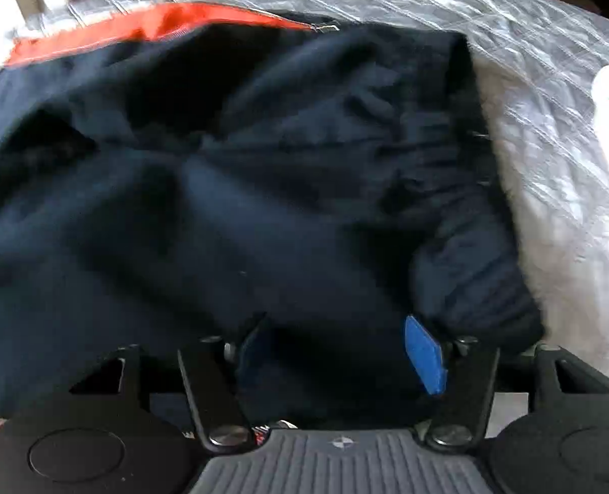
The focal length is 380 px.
Looking at this photo, what's the depth of pixel column 211, row 305, in inches? A rough figure will do. Format: JSON
=> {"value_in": 6}
Checking: how far is pixel column 324, row 228 from pixel column 537, row 57, in inches? A rough figure will do. Format: JSON
=> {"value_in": 10}
What's the camera's distance to pixel column 324, row 228, in inches? A rough figure will do. Format: JSON
=> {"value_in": 6}
